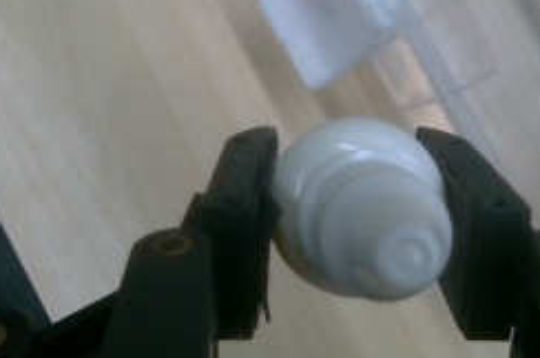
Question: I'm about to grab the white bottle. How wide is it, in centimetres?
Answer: 2.7

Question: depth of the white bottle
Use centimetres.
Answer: 7.0

